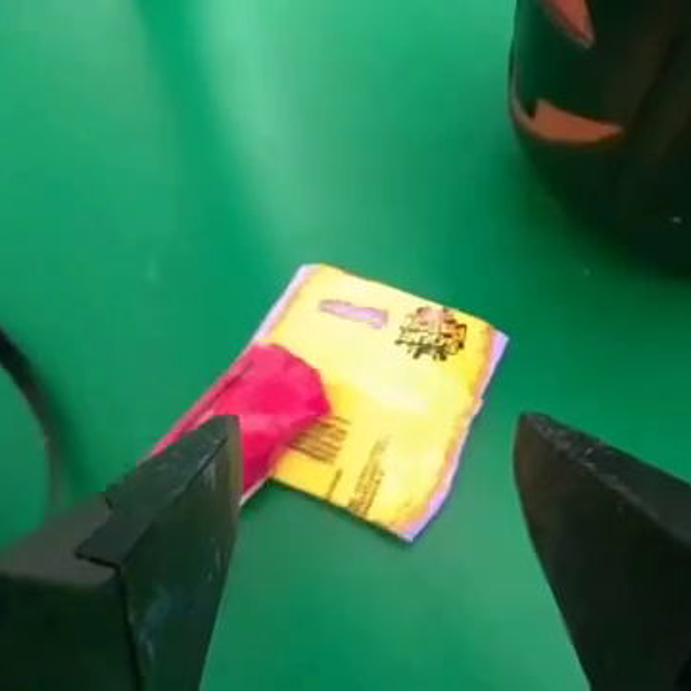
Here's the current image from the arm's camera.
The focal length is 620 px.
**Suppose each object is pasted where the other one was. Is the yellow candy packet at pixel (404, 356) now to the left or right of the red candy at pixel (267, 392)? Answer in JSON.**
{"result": "left"}

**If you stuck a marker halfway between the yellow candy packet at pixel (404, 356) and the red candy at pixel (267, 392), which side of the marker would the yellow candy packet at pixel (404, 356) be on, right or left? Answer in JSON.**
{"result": "right"}

